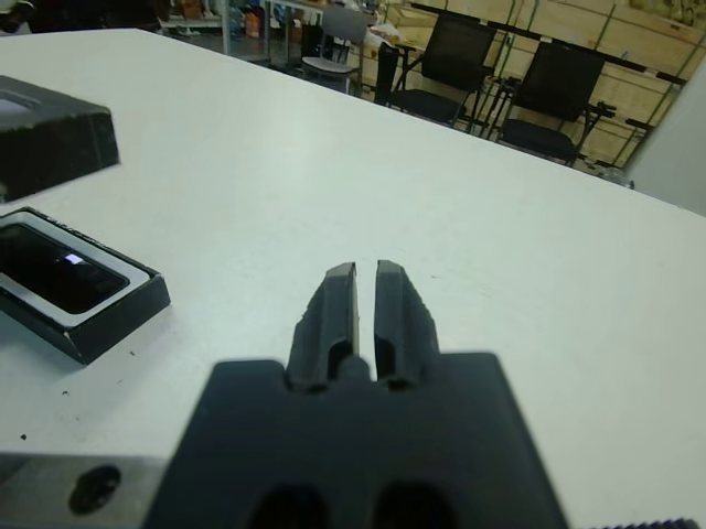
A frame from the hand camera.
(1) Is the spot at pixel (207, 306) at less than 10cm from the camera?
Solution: No
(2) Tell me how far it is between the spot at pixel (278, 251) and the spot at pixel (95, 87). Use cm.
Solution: 40.9cm
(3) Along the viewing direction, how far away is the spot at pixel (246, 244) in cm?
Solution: 23.4cm
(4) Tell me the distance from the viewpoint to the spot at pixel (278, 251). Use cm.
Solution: 23.5cm
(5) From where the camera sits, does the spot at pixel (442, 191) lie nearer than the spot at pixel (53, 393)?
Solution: No
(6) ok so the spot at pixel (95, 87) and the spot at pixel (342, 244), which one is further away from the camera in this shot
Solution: The spot at pixel (95, 87)
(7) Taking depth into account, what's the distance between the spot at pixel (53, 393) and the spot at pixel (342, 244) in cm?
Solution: 18.3cm
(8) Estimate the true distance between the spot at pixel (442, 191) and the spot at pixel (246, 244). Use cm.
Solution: 22.2cm
